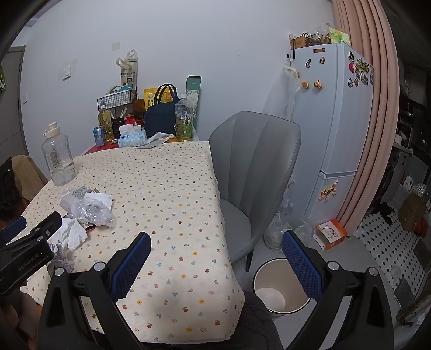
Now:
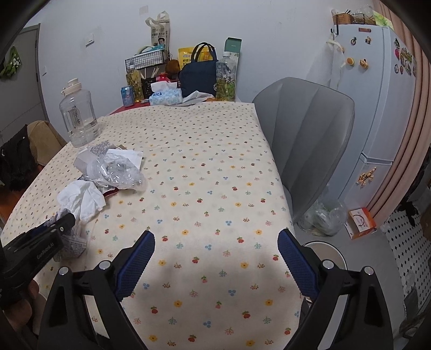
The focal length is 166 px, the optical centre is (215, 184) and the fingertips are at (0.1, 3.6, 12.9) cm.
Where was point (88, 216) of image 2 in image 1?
[74, 245]
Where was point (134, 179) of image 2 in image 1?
[106, 218]
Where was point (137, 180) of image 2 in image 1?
[109, 219]
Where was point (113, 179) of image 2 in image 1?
[91, 218]
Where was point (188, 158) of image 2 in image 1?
[147, 199]
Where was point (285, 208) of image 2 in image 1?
[219, 234]
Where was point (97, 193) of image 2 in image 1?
[81, 228]
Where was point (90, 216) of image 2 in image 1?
[76, 245]
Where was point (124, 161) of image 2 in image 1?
[98, 203]
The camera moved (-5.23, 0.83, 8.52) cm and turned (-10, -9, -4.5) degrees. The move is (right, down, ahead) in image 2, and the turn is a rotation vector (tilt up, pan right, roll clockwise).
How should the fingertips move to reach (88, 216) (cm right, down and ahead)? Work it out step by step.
Match in image 1: (74, 245)
Lens distortion: too large to triangulate
Depth ≈ 19.3 cm
Right of the camera ≈ -19.3 cm
Down from the camera ≈ 4.8 cm
Offset = (right, down, depth) - fingertips = (-19.3, 4.8, 19.3) - (0.1, 3.6, 12.9) = (-19.4, 1.2, 6.4) cm
Would closing now pinch that exact spot? no
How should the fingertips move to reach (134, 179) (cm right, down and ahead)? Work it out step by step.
Match in image 1: (106, 218)
Lens distortion: too large to triangulate
Depth ≈ 23.5 cm
Right of the camera ≈ -12.6 cm
Down from the camera ≈ -0.7 cm
Offset = (right, down, depth) - fingertips = (-12.6, -0.7, 23.5) - (0.1, 3.6, 12.9) = (-12.7, -4.3, 10.6) cm
Would closing now pinch that exact spot? no
